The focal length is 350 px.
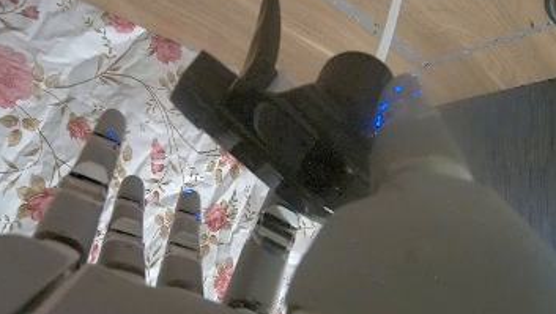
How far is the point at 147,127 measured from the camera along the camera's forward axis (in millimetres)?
579

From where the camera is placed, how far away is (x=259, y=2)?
1.824 ft

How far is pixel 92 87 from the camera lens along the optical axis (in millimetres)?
539

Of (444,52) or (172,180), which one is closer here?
(172,180)

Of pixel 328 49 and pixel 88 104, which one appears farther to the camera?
pixel 328 49

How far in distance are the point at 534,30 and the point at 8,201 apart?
0.820 m

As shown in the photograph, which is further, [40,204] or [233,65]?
[233,65]

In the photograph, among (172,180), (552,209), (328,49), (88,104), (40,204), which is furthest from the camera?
(552,209)

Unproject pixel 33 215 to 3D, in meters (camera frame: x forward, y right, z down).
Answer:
(0.456, -0.351, 0.076)

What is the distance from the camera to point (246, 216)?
0.676 metres

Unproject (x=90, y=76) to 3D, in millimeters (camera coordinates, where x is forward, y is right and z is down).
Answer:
(541, -299, -118)

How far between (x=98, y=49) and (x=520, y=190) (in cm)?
191.4

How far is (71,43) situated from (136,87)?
0.363ft

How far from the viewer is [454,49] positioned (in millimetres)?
693

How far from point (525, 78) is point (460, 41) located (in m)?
0.226

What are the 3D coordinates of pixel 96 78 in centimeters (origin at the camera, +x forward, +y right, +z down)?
(54.6, -29.1, -11.6)

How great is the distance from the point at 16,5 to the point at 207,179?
372 mm

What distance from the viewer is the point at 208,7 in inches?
22.18

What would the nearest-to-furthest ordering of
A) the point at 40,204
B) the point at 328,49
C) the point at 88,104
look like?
1. the point at 40,204
2. the point at 88,104
3. the point at 328,49

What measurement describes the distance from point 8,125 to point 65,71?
0.373 ft

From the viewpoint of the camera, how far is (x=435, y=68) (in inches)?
29.97

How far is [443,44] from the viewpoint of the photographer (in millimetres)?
677

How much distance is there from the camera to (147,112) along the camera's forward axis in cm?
58.4
